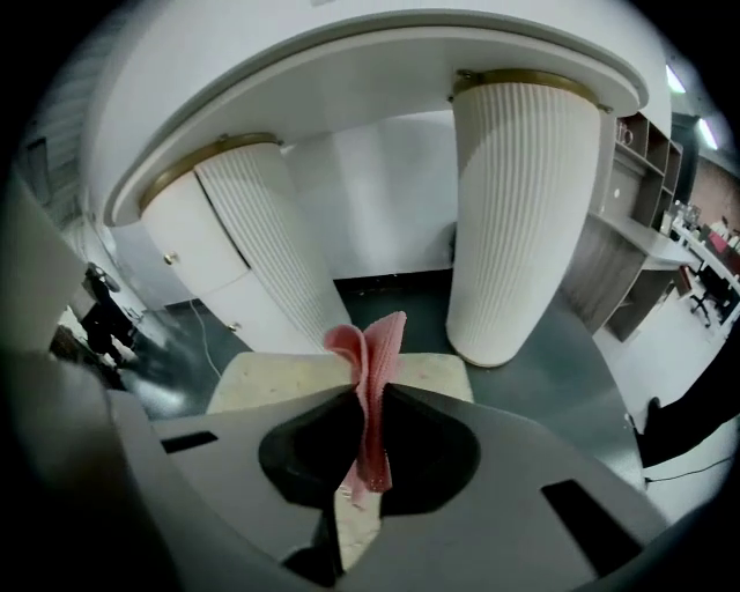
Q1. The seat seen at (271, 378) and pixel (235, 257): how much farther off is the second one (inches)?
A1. 3.7 in

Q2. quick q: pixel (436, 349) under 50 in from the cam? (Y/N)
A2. Y

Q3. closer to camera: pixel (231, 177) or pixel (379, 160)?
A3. pixel (231, 177)

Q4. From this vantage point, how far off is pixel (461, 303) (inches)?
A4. 17.9 in

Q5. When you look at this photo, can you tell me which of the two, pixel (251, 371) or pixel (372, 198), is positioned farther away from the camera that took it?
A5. pixel (372, 198)

